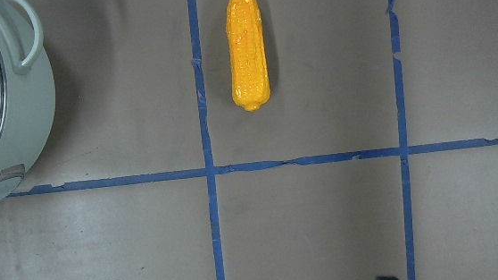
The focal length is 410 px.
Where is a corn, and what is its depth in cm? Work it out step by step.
Location: (251, 85)
Endpoints: (229, 50), (263, 46)
Span in the image = sqrt((263 - 229)^2 + (50 - 46)^2) = 34 px
Real span ≈ 3.7 cm
Distance from the camera = focal length * real span / span in the image = 410 * 3.7 / 34 = 44.6 cm
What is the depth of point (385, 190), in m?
0.50
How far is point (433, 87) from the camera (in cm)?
49.4
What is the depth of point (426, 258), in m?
0.51
